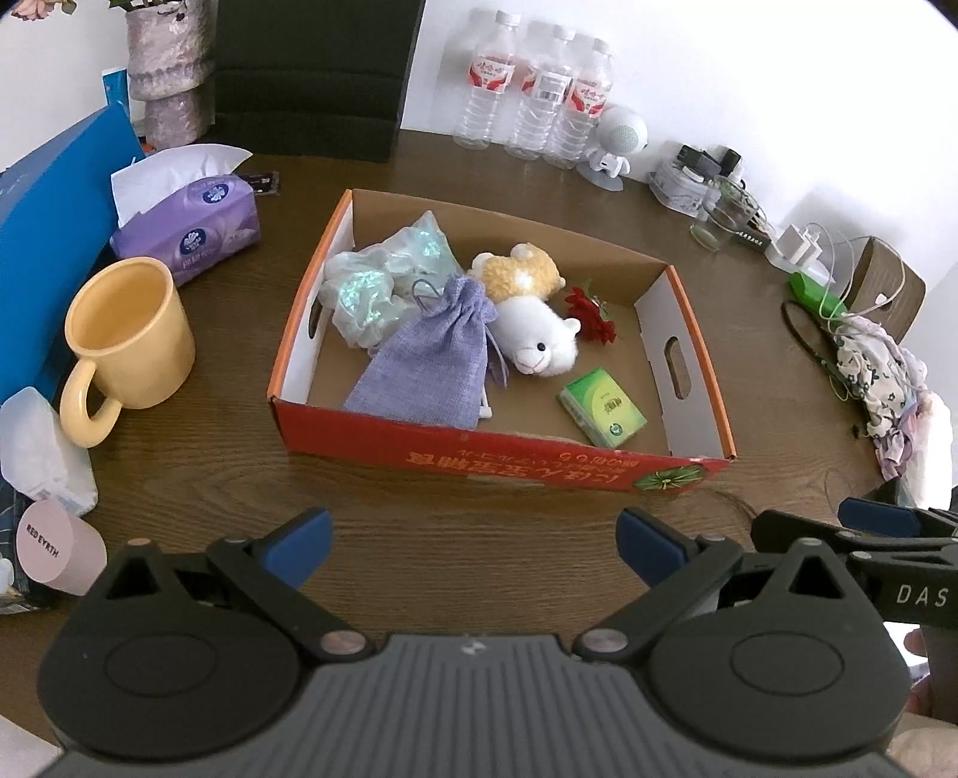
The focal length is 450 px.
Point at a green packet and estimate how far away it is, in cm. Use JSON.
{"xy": [602, 406], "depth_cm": 36.1}
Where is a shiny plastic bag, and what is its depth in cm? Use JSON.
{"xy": [375, 281], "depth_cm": 31.6}
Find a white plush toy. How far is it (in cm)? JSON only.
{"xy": [535, 341], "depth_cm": 34.9}
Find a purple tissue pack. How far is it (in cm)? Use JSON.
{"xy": [191, 228], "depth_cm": 31.1}
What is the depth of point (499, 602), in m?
0.282
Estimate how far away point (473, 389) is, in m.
0.316
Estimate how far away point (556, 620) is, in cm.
28.3
